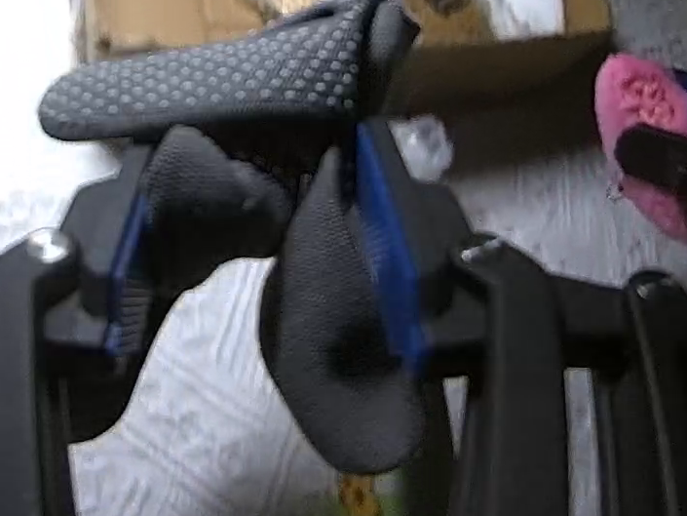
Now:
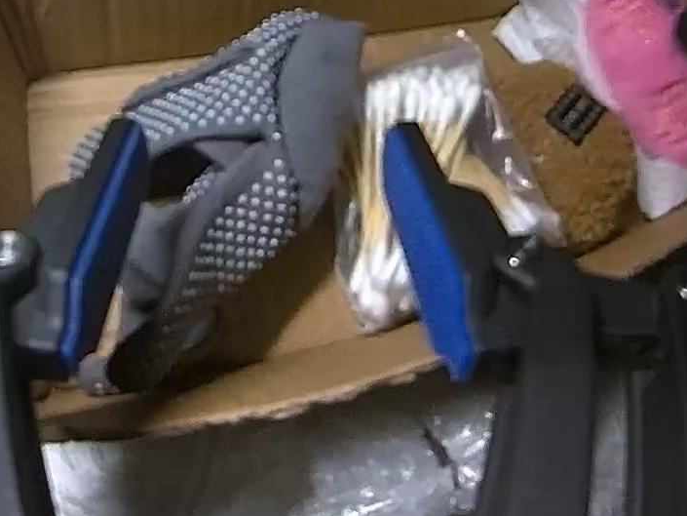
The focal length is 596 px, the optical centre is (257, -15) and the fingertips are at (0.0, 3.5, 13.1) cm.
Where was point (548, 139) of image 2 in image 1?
[425, 11]
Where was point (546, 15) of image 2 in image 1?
out of view
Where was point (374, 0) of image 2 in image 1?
out of view
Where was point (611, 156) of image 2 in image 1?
[468, 24]
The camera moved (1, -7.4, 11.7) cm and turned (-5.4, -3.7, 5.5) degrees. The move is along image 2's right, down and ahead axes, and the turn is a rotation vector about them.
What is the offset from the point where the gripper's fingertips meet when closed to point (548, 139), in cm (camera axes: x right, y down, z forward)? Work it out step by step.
Match in image 1: (425, 11)
Lens distortion: too large to triangulate
Depth ~ 16.8 cm
Right of the camera ~ 9.2 cm
Down from the camera ~ 4.9 cm
Offset = (right, down, depth) - fingertips = (9.2, 4.9, 16.8) - (0.0, 3.5, 13.1) = (9.2, 1.4, 3.7) cm
If I closed now, would that point be between the fingertips? no
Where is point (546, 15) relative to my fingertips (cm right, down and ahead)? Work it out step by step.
Match in image 1: out of view, so can't triangulate
Depth ~ 20.7 cm
Right of the camera ~ 11.0 cm
Down from the camera ~ 1.1 cm
Offset = (right, down, depth) - fingertips = (11.0, 1.1, 20.7) - (0.0, 3.5, 13.1) = (11.0, -2.4, 7.6) cm
If I closed now, would that point be between the fingertips? no
